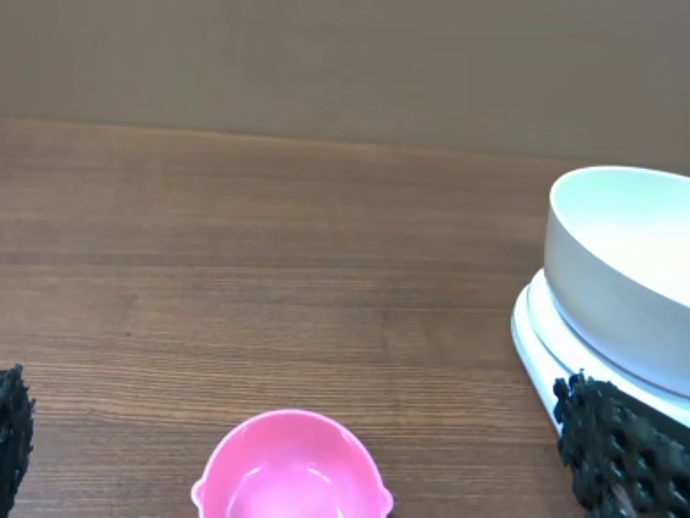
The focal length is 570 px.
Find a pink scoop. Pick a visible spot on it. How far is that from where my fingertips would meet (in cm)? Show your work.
Where the fingertips would meet: pixel (302, 405), depth: about 9.5 cm
Pink scoop: pixel (290, 467), depth: about 25.5 cm
Ahead = object depth - fingertip depth = 25.5 - 9.5 = 16.0 cm
Right of the fingertips: about -0.7 cm
Down from the fingertips: about 8.5 cm
Distance = sqrt(ahead^2 + right^2 + down^2) = sqrt(16.0^2 + (-0.7)^2 + 8.5^2) = 18.1 cm
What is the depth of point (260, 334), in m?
0.355
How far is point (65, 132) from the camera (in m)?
0.577
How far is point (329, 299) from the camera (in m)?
0.390
